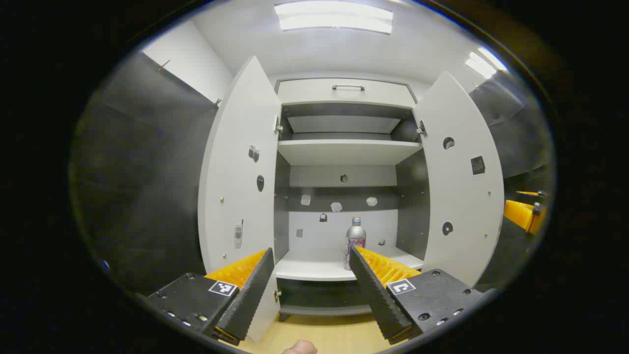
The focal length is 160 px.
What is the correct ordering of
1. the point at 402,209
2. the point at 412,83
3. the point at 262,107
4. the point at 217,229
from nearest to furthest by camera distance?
the point at 217,229 → the point at 262,107 → the point at 402,209 → the point at 412,83

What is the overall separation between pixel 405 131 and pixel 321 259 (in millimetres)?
634

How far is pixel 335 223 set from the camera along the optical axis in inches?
24.49

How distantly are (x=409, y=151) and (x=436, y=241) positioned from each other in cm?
34.6

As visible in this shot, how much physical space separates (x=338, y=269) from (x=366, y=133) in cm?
64.0

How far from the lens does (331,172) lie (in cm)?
66.0

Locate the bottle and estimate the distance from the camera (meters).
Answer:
(356, 242), 0.389 meters

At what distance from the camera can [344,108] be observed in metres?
0.486

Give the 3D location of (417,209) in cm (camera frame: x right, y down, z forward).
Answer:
(35.4, 11.5, 44.4)

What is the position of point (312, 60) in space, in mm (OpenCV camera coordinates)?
(-16, -1625, 1369)

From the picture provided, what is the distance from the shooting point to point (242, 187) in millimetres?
251

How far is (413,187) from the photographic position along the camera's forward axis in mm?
487

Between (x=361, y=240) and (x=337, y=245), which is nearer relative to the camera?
(x=361, y=240)

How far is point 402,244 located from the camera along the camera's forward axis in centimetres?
51.2

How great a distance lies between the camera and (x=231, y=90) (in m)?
0.194

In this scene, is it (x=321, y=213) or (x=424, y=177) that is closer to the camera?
(x=424, y=177)

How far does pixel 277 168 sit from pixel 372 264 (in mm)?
435

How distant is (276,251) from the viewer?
1.465 feet

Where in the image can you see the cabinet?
(344, 162)
